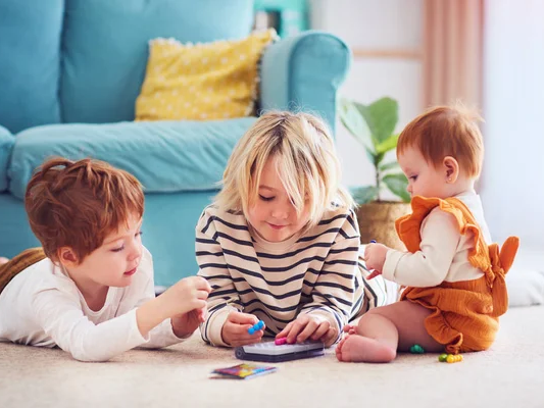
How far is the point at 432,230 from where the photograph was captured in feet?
4.59

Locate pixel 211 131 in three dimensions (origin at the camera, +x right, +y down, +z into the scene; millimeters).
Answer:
(-166, -202, 2204)

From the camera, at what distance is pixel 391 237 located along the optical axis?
2.44 m

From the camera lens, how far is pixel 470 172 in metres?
1.48

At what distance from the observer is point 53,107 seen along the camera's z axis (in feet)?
8.89

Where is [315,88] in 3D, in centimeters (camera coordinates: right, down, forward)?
(12, -32, 223)

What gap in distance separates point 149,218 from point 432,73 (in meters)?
2.36

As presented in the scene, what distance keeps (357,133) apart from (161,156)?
693 millimetres

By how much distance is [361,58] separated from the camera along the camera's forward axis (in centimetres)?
410

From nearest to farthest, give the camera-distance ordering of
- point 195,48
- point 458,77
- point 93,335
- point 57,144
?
point 93,335 < point 57,144 < point 195,48 < point 458,77

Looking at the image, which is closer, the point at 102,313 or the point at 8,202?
the point at 102,313

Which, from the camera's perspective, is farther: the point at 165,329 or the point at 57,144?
the point at 57,144

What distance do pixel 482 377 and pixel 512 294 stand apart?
86cm

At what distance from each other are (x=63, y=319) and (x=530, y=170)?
8.61 feet

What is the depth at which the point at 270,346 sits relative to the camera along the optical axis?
138cm

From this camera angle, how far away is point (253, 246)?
156 centimetres

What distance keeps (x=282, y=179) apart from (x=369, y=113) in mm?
1206

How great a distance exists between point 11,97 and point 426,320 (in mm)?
1749

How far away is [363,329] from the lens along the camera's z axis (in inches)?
56.9

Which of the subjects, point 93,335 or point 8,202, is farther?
point 8,202

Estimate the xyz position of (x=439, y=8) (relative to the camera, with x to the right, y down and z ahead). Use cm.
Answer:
(83, -97, 396)

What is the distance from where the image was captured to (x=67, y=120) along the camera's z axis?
8.97ft

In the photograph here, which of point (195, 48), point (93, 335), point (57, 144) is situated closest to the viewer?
point (93, 335)
